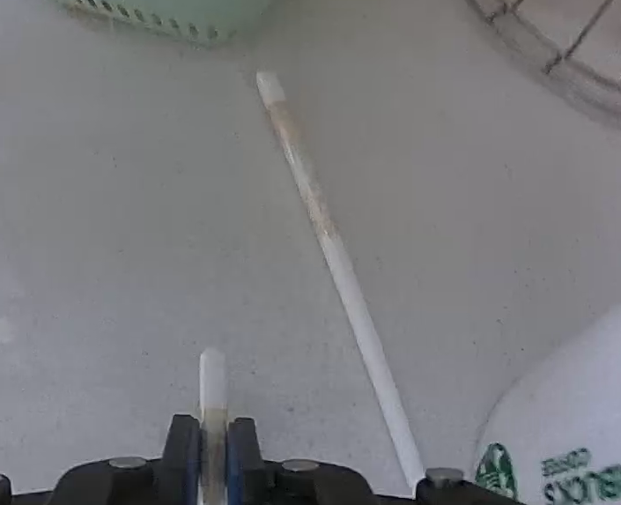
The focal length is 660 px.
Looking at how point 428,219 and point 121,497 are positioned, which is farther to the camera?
point 428,219

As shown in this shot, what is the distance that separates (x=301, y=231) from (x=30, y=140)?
100 millimetres

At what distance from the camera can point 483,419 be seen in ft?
0.663

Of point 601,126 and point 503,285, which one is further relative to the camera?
point 601,126

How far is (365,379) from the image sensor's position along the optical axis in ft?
0.657

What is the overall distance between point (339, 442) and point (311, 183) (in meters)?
0.087

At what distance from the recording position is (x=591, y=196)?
0.251m

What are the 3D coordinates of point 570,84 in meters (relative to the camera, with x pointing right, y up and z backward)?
(0.119, 0.075, -0.276)

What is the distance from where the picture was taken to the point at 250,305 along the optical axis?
20.4 cm

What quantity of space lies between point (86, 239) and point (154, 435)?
0.067m

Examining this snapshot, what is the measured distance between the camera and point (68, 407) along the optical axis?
180 millimetres

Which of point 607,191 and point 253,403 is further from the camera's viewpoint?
point 607,191

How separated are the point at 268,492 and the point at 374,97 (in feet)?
0.597

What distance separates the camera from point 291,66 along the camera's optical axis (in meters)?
0.249

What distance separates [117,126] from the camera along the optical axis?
0.224 metres

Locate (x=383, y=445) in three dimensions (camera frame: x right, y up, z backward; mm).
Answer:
(23, -57, -192)

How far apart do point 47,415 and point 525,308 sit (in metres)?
0.160

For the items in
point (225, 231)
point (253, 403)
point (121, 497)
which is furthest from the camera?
point (225, 231)

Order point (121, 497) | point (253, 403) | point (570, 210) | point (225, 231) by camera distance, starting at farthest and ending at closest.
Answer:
point (570, 210) > point (225, 231) > point (253, 403) > point (121, 497)

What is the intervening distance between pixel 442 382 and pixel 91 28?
0.186m

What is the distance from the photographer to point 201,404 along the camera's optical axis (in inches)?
7.16

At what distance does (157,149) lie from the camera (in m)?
0.223

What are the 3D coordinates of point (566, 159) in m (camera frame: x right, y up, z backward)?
(0.106, 0.039, -0.256)
